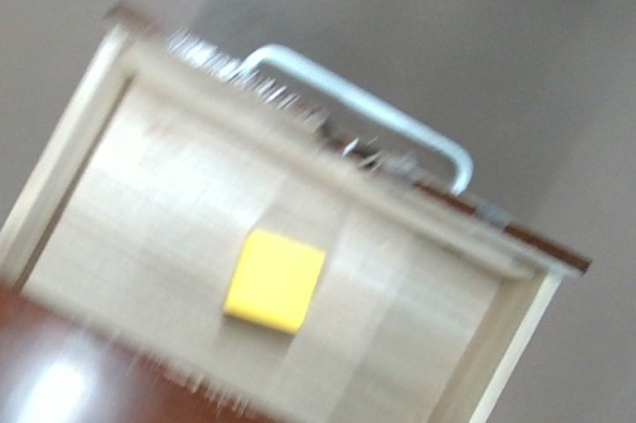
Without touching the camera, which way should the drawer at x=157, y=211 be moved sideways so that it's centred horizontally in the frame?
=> right
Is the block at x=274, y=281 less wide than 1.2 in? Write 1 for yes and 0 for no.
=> 0
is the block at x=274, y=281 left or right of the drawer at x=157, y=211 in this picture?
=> right
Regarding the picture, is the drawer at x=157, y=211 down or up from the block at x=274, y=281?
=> up
